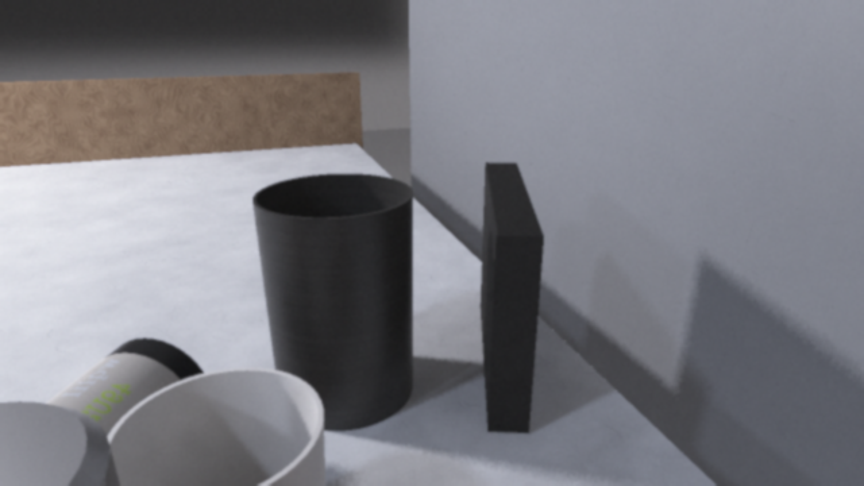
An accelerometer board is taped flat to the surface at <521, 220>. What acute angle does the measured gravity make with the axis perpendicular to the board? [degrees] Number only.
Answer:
0
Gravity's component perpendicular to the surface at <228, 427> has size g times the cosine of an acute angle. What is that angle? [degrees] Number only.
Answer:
87
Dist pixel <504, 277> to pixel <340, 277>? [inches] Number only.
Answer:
3
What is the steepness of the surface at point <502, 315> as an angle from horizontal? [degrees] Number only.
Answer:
90
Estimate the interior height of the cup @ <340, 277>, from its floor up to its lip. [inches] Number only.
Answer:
5
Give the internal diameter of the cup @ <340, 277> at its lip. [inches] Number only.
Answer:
3
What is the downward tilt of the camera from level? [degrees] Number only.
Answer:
22
